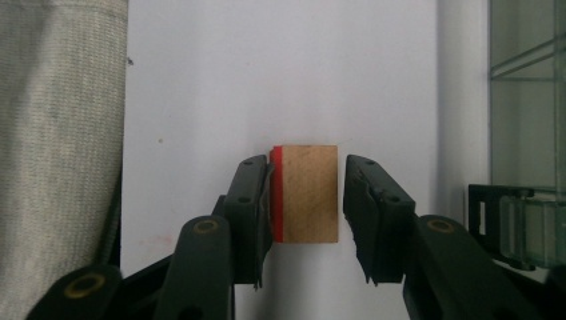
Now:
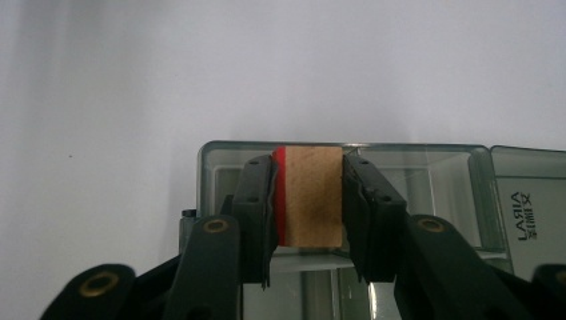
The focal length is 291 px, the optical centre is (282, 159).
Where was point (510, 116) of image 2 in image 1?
out of view
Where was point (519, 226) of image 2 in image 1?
out of view
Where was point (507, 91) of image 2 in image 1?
out of view
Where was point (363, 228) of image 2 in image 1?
on the gripper
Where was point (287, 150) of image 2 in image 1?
moved
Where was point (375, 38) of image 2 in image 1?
out of view
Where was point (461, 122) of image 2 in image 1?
out of view
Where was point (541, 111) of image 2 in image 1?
out of view
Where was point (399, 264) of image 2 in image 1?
on the gripper
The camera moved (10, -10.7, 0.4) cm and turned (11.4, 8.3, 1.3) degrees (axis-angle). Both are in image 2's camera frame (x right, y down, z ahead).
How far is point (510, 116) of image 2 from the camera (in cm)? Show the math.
Match in image 1: out of view, so can't triangulate
Depth ≈ 19.3 cm
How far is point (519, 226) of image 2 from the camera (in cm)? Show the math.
Match in image 1: out of view, so can't triangulate
Depth ≈ 15.4 cm
